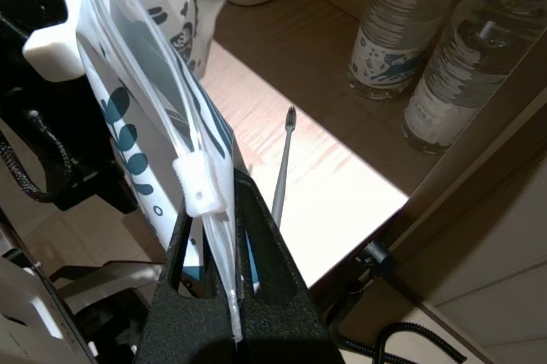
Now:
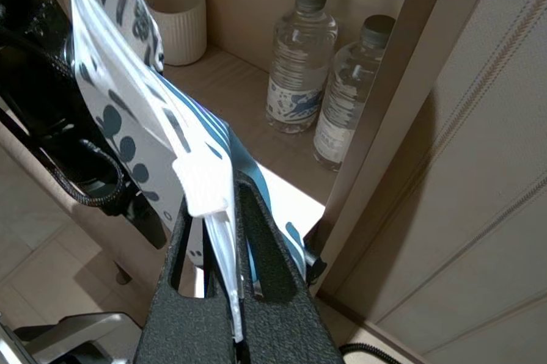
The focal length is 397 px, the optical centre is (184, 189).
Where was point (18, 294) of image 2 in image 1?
[68, 230]
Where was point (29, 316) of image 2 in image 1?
[78, 252]
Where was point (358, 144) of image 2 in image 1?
[475, 134]
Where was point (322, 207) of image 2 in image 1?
[403, 196]
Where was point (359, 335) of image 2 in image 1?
[413, 315]
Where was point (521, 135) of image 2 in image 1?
out of view
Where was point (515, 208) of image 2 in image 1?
out of view
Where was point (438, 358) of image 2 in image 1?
[503, 354]
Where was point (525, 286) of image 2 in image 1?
out of view
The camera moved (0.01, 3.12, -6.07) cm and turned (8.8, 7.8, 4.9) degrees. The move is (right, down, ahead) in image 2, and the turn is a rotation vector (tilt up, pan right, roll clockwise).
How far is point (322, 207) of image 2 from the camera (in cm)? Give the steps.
In image 1: (403, 196)
Lens distortion: small
Without the rotation = (403, 196) rotated by (-8.8, -7.8, -4.9) degrees = (341, 240)
Shift in y = 240 - 207 = 33 px
Pixels from centre = 240 - 189 = 51 px
Depth = (focal length · move down - pixels from centre · move ahead) / shift = (397 · 3.12 - 51 · (-6.07)) / 33 = (1238.64 - (-309.57)) / 33 = 1548.21 / 33 = 46.9 cm
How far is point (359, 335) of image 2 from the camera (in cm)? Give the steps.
In image 1: (413, 315)
Lens distortion: small
Without the rotation = (413, 315) rotated by (-8.8, -7.8, -4.9) degrees = (368, 356)
Shift in y = 356 - 335 = 21 px
Pixels from centre = 356 - 189 = 167 px
Depth = (focal length · move down - pixels from centre · move ahead) / shift = (397 · 3.12 - 167 · (-6.07)) / 21 = (1238.64 - (-1013.69)) / 21 = 2252.33 / 21 = 107.3 cm
